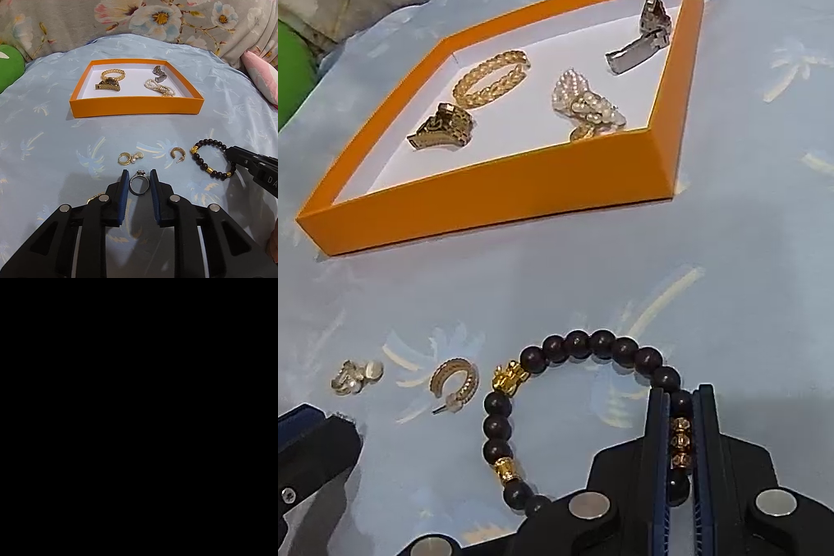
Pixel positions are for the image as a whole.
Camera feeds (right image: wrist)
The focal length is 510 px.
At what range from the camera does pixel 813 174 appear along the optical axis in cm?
15.8

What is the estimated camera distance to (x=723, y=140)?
19.2cm

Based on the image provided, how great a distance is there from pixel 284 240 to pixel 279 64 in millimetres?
421

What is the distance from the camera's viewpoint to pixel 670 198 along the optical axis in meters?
0.182

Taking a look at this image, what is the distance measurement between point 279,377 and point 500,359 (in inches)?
5.48

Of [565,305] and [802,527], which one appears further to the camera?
[565,305]

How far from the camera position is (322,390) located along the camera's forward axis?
0.205 meters

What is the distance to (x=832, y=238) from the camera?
138 mm

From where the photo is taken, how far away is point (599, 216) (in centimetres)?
19.3

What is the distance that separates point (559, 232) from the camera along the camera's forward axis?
0.197 meters

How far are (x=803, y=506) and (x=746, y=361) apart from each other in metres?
0.063

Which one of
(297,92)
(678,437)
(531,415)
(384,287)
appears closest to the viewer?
(678,437)

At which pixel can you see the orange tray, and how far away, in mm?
(516, 197), 201 mm

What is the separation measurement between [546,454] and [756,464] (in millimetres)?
70

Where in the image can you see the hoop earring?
[456,384]

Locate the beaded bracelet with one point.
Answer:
[548,386]

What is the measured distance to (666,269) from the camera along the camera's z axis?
0.161 m

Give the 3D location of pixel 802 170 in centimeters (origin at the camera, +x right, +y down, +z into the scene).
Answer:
(8.6, -3.9, 16.2)

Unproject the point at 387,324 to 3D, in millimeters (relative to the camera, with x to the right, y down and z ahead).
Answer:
(-73, 19, 211)

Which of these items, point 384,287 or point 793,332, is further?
point 384,287
